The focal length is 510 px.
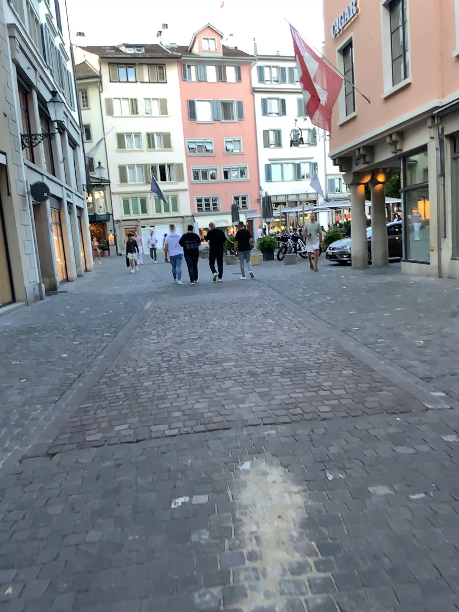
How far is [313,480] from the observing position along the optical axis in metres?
2.53

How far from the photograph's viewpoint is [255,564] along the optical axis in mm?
1920

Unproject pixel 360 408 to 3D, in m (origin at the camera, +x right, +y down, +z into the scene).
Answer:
(0.91, 0.75, 3.51)

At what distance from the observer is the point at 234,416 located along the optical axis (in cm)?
357

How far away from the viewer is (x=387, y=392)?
382cm

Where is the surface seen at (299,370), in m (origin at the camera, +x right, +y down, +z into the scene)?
(0.63, 0.64, 4.60)

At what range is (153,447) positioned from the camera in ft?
10.3

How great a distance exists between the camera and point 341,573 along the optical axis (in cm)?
183

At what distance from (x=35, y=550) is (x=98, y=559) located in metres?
0.32

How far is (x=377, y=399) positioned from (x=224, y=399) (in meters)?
1.14

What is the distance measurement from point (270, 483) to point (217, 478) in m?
0.28

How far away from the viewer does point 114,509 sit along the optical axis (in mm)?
2453

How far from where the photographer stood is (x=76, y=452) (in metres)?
3.22

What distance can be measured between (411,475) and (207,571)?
3.77 ft

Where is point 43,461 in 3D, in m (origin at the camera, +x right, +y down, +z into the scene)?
(-1.14, 1.00, 3.14)

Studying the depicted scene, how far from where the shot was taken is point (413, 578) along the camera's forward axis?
1.78 metres
